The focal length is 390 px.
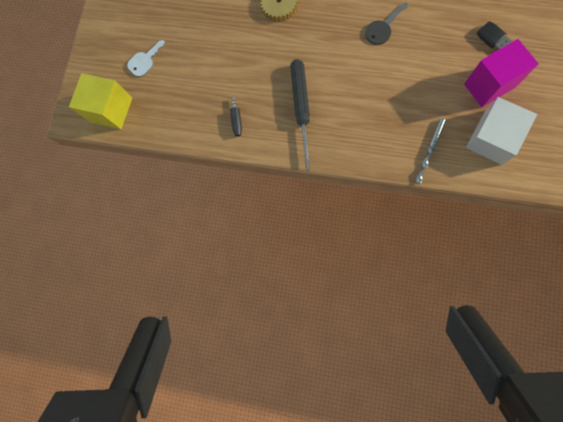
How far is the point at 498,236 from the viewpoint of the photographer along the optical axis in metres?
0.948

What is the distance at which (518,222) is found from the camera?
95.0 centimetres

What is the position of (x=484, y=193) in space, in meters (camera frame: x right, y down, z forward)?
(0.191, -0.017, 0.371)

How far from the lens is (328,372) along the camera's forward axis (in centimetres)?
93.0

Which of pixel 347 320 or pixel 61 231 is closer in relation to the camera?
pixel 347 320

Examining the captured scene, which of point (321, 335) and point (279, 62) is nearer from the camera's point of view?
point (279, 62)

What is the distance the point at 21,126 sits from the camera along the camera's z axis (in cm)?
113.3

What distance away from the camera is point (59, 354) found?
1002 millimetres

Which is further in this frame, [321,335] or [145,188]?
[145,188]

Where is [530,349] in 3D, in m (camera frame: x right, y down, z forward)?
(0.566, 0.315, 0.896)

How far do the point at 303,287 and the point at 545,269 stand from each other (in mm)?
570

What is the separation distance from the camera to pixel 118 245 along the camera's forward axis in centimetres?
103.9

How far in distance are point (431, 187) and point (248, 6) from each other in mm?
276

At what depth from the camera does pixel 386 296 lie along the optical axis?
3.112 ft

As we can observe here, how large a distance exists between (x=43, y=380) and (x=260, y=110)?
979 millimetres

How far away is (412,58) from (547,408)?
37.7 centimetres

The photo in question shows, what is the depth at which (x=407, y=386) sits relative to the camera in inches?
35.75
